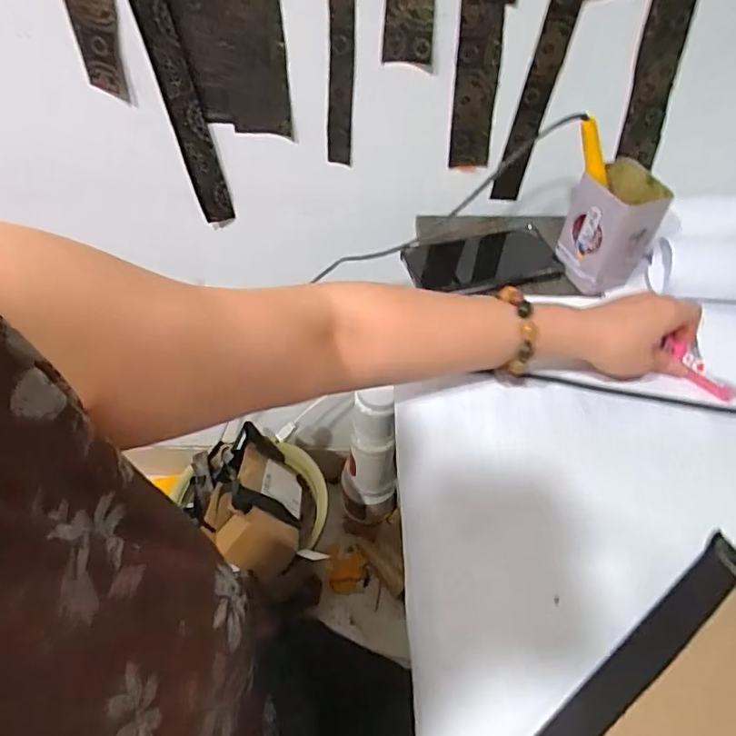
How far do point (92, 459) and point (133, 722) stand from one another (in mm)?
101

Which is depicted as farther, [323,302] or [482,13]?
[482,13]

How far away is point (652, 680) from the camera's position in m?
0.369

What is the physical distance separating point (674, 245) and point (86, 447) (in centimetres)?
57.9

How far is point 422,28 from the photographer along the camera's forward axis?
0.518m

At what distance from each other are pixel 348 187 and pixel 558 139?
24.0 centimetres

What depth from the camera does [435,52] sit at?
534 mm

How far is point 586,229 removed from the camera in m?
0.560

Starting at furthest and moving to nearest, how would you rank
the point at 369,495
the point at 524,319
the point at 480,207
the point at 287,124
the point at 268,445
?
the point at 369,495 → the point at 268,445 → the point at 480,207 → the point at 287,124 → the point at 524,319

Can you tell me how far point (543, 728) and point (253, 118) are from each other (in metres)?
0.604

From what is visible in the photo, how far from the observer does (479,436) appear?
48.8 centimetres

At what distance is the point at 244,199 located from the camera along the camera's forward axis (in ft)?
2.245

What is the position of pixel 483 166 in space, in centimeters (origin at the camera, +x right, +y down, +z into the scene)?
(13.2, -23.0, 63.6)

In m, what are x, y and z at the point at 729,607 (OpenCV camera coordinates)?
(0.255, 0.169, 0.394)

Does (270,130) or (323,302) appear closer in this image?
(323,302)

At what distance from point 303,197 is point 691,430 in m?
0.487

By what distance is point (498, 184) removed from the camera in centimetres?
65.9

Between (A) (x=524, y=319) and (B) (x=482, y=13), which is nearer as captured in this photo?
(A) (x=524, y=319)

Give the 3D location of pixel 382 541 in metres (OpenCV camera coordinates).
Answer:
(0.031, 0.356, 1.147)

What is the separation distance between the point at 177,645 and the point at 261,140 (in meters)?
0.536

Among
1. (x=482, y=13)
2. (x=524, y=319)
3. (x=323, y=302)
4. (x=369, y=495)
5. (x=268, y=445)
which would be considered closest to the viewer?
(x=323, y=302)

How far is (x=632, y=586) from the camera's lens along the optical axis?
41.8cm

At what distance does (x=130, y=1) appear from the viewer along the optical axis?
0.517m
